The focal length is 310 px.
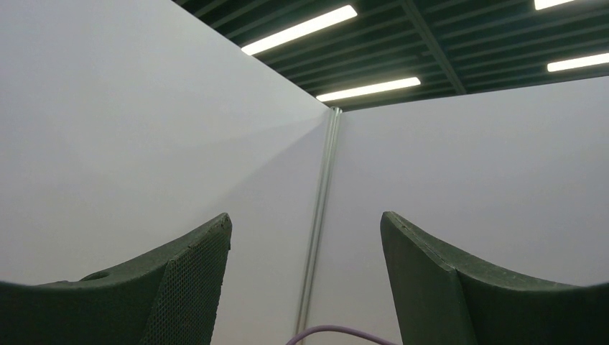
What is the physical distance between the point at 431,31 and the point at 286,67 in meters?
1.440

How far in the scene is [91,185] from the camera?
0.556 meters

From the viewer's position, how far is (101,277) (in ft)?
0.228

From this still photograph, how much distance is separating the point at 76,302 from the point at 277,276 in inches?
35.30

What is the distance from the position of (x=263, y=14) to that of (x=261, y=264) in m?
2.283

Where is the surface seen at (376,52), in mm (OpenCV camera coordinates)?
(576, -1059, 2668)

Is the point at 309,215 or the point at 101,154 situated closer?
the point at 101,154

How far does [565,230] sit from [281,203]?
68.3 cm

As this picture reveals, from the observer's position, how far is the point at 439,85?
2877 millimetres

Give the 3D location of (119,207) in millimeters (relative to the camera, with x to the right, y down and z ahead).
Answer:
(-366, 61, 591)

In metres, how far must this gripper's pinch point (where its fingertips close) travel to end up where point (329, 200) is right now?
0.892

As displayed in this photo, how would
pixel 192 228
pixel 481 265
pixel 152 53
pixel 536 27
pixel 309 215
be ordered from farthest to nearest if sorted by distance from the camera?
pixel 536 27 → pixel 309 215 → pixel 192 228 → pixel 152 53 → pixel 481 265

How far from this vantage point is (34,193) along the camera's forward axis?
496mm

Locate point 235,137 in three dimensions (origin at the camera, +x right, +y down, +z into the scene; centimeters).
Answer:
(-19.1, -9.7, 79.4)

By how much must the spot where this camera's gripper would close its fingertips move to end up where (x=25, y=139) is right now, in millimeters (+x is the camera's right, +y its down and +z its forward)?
(-453, -76, 339)

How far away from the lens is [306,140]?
0.998m

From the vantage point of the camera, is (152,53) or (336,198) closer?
(152,53)

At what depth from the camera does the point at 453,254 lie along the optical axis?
0.093 metres

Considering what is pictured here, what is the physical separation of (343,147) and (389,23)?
173.3 centimetres

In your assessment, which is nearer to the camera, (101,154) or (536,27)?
(101,154)

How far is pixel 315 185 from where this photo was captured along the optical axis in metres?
1.035

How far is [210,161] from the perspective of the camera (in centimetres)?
74.1

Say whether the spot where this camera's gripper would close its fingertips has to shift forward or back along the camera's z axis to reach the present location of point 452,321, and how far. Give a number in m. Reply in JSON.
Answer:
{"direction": "back", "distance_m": 0.070}

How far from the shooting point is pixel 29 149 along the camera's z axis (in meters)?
0.491

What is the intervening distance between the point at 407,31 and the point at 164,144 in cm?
227.4

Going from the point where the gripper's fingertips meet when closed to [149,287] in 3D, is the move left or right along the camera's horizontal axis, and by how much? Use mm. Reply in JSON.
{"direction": "left", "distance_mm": 36}

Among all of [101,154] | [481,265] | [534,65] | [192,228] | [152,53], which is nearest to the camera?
[481,265]
